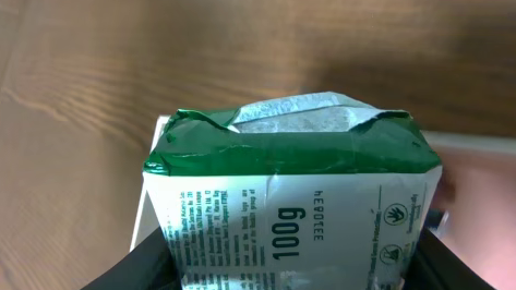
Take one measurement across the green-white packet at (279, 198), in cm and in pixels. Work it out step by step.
Real size ~ 5.1 cm
Edge pixels: (151, 198), (431, 198)
Size in pixels = 431 - 151 = 280 px
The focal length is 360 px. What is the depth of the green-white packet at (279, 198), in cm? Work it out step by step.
Depth = focal length * real size / size in pixels = 360 * 5.1 / 280 = 6.6 cm
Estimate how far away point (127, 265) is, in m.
0.062
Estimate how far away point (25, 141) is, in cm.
46.6
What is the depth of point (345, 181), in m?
0.062
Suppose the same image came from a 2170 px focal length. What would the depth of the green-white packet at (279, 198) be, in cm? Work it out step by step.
Depth = focal length * real size / size in pixels = 2170 * 5.1 / 280 = 39.5 cm
